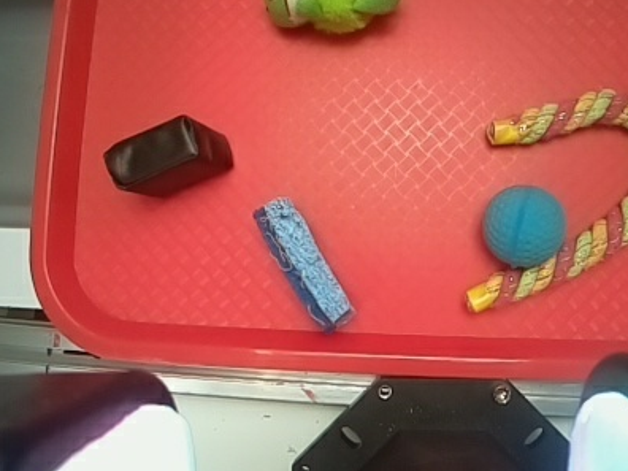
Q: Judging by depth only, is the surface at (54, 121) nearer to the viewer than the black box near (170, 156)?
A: nope
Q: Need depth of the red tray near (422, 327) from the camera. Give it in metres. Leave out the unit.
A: 0.285
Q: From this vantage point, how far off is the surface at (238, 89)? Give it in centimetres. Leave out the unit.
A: 30.4
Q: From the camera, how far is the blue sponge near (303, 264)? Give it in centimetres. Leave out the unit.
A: 26.7
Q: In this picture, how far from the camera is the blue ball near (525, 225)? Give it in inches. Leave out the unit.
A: 9.9
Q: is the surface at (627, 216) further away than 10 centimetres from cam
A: yep
